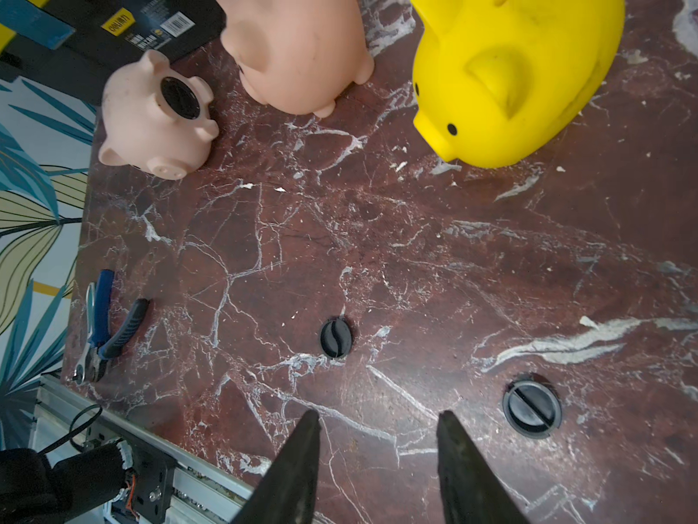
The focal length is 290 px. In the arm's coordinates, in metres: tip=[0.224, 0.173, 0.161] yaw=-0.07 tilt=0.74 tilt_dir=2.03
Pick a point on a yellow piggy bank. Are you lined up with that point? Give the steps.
Yellow piggy bank: pixel (512, 60)
Where the gripper would land, going straight down: (459, 357)
Offset right in the image ≈ 0.047 m
Offset up in the image ≈ 0.141 m
Image right, in the arm's axes = (cos(yaw), sin(yaw)) = (cos(-0.07), sin(-0.07)) = (0.998, -0.070)
Image up, in the arm's axes = (-sin(yaw), cos(yaw)) = (0.070, 0.998)
Move = offset right × image right + offset up × image up = 0.047 × (0.998, -0.070) + 0.141 × (0.070, 0.998) = (0.057, 0.137) m
Target = tip + move = (0.224, 0.173) + (0.057, 0.137) = (0.281, 0.310) m
Distance to move = √(0.057² + 0.137²) = 0.148 m
Lined up (within 0.02 m)? 0.148 ≥ 0.02, so no
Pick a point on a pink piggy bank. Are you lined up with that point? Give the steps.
Pink piggy bank: pixel (294, 44)
Where the gripper would land, going straight down: (459, 357)
Offset right in the image ≈ -0.096 m
Offset up in the image ≈ 0.218 m
Image right, in the arm's axes = (cos(yaw), sin(yaw)) = (cos(-0.07), sin(-0.07)) = (0.998, -0.070)
Image up, in the arm's axes = (-sin(yaw), cos(yaw)) = (0.070, 0.998)
Move = offset right × image right + offset up × image up = -0.096 × (0.998, -0.070) + 0.218 × (0.070, 0.998) = (-0.081, 0.224) m
Target = tip + move = (0.224, 0.173) + (-0.081, 0.224) = (0.143, 0.397) m
Distance to move = √((-0.081)² + 0.224²) = 0.238 m
Lined up (within 0.02 m)? 0.238 ≥ 0.02, so no
